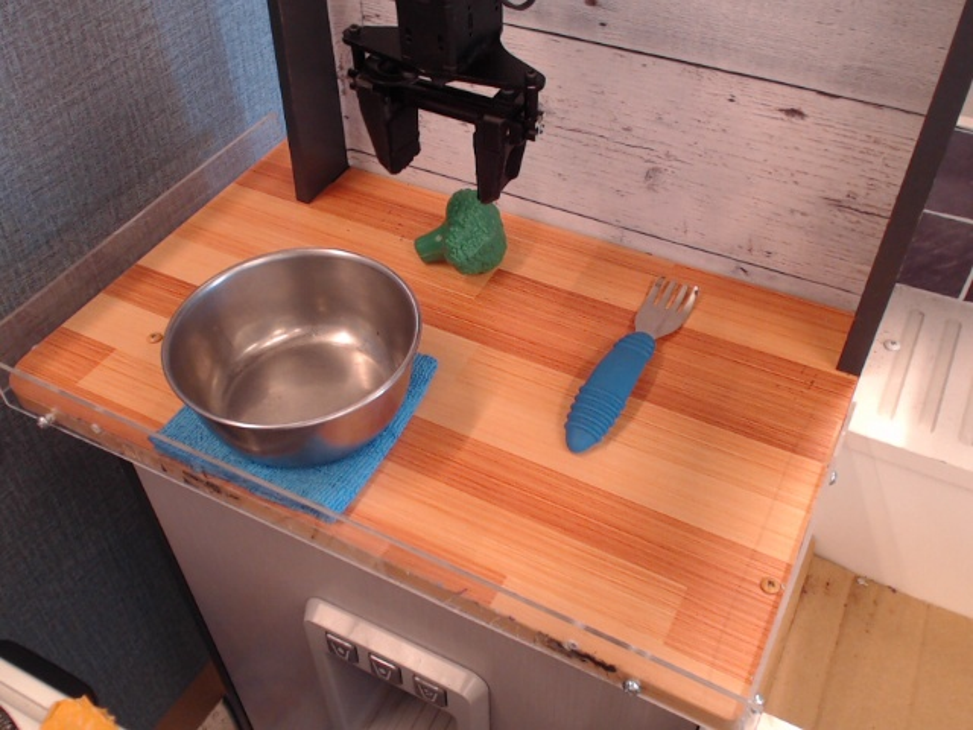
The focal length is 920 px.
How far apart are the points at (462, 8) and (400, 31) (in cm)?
3.0
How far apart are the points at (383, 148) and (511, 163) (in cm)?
6.4
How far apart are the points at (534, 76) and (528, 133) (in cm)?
2.5
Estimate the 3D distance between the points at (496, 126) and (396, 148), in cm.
7.3
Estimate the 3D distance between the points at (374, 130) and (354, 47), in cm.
3.9
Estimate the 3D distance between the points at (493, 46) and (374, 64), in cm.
5.8
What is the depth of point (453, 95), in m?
0.427
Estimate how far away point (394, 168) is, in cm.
46.7
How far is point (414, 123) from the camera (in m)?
0.469
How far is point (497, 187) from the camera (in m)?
0.437
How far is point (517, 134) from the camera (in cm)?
41.8
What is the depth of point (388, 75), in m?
0.440
